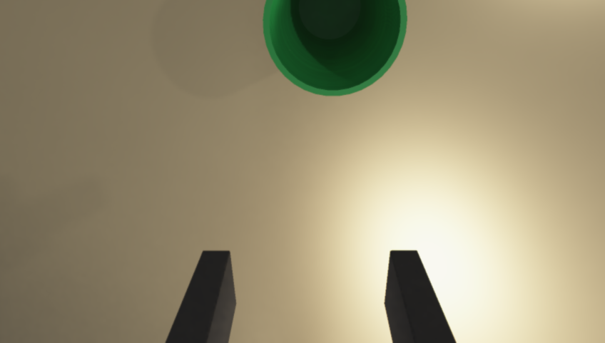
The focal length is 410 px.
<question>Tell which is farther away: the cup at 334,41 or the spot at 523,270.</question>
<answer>spot at 523,270</answer>
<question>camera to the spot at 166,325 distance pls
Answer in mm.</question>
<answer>414</answer>
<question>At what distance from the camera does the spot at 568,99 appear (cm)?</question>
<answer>29.9</answer>
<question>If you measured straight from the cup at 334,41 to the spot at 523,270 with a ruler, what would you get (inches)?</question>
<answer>10.4</answer>
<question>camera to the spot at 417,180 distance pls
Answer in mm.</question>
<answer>332</answer>
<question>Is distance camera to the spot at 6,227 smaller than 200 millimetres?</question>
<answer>No.</answer>
